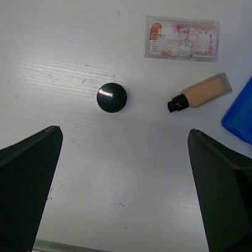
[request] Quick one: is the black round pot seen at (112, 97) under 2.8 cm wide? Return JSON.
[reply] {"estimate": false}
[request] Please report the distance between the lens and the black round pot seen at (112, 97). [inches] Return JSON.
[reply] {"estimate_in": 14.2}
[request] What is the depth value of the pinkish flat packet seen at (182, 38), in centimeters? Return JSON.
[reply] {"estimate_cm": 38.8}
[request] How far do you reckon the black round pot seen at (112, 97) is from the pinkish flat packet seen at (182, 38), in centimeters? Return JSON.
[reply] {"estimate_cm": 14.8}
